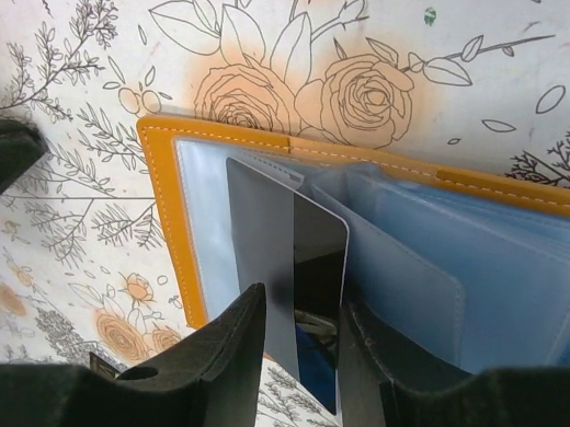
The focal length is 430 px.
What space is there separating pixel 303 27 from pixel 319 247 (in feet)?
0.196

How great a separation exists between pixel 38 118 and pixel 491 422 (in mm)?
204

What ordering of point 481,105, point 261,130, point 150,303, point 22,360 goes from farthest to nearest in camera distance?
point 22,360, point 150,303, point 261,130, point 481,105

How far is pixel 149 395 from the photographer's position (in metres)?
0.044

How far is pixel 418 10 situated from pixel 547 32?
29mm

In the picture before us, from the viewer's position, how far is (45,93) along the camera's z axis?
178 millimetres

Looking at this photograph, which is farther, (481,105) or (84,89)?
(84,89)

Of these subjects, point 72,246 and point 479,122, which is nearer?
point 479,122

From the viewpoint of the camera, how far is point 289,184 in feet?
0.409

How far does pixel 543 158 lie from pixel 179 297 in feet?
0.528

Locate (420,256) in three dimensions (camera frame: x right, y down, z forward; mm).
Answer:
(33, 11, 104)

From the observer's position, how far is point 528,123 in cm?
10.2

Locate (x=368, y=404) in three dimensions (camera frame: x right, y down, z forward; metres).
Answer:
(0.015, 0.033, 0.073)

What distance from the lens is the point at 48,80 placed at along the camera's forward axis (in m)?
0.173

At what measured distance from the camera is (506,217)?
3.98 inches

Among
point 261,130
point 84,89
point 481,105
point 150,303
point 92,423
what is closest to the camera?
point 92,423

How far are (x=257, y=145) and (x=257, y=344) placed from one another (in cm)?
6.2

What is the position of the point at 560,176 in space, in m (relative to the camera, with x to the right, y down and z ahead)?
(0.068, -0.009, 0.103)

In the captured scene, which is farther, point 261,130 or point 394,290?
point 261,130

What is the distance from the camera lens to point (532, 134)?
10.2 cm

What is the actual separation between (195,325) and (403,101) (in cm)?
14.5

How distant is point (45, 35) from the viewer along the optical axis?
0.162 meters

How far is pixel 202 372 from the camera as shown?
0.074 metres
